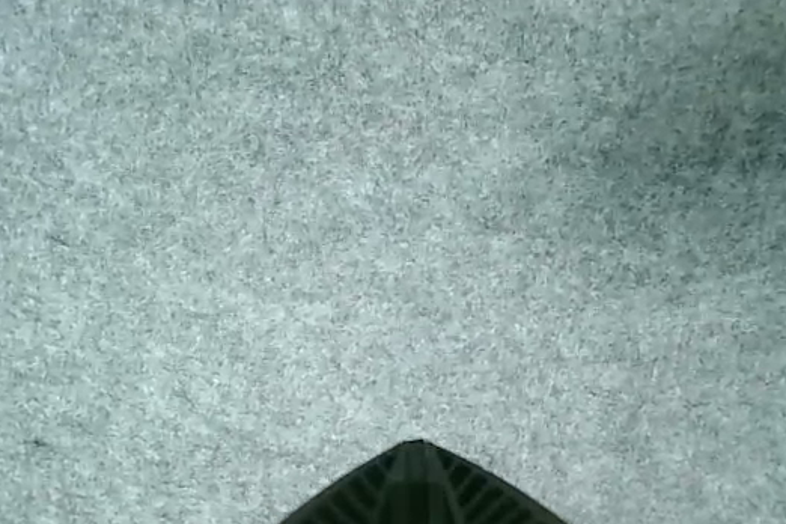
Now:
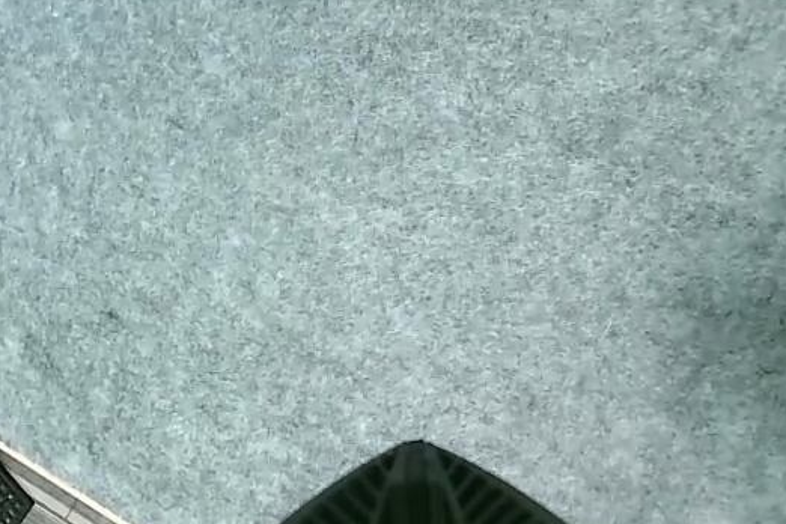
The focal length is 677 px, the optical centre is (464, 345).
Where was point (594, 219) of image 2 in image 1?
[521, 290]
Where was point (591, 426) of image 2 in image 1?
[548, 474]
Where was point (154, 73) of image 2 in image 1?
[16, 187]
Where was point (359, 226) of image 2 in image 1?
[288, 323]
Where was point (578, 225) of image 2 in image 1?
[507, 297]
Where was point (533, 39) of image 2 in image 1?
[431, 121]
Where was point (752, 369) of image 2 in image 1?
[681, 405]
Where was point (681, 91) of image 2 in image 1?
[584, 161]
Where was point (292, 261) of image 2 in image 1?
[226, 365]
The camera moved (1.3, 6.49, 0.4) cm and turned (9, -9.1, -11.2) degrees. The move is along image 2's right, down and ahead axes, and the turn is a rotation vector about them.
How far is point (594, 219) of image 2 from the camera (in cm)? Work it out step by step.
In image 1: (521, 290)
Lens distortion: small
With the camera's turn undone = (521, 290) rotated by (-9, 9.1, 11.2) degrees = (631, 419)
Parallax in y = 419 - 219 = 200 px
Pixels from centre = 419 - 345 = 74 px
Depth = (focal length * move down - pixels from centre * move ahead) / parallax = (677 * 6.49 - 74 * 0.4) / 200 = (4393.73 - 29.6) / 200 = 4364.13 / 200 = 21.8 cm
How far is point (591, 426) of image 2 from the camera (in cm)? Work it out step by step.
In image 1: (548, 474)
Lens distortion: small
With the camera's turn undone = (548, 474) rotated by (-9, 9.1, 11.2) degrees = (626, 620)
Parallax in y = 620 - 426 = 194 px
Pixels from centre = 620 - 345 = 275 px
Depth = (focal length * move down - pixels from centre * move ahead) / parallax = (677 * 6.49 - 275 * 0.4) / 194 = (4393.73 - 110) / 194 = 4283.73 / 194 = 22.1 cm
